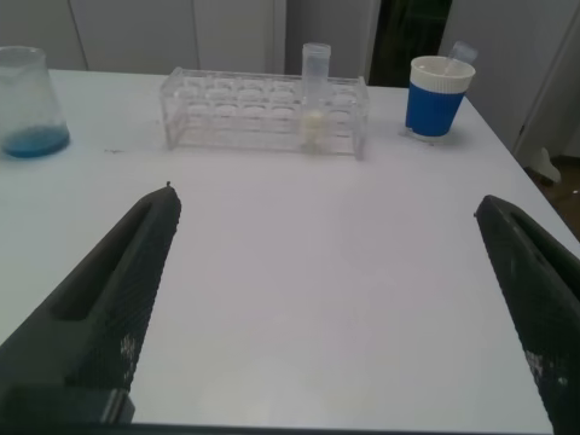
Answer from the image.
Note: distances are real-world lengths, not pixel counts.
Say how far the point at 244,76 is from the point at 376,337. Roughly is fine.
36 cm

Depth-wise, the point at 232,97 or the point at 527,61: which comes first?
the point at 232,97

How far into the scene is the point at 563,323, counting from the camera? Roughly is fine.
8 cm

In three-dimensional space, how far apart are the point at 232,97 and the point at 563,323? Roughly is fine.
45 cm

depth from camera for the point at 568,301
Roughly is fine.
8 cm

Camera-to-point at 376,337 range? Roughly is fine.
28 cm

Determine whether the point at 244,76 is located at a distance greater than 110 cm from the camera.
nope

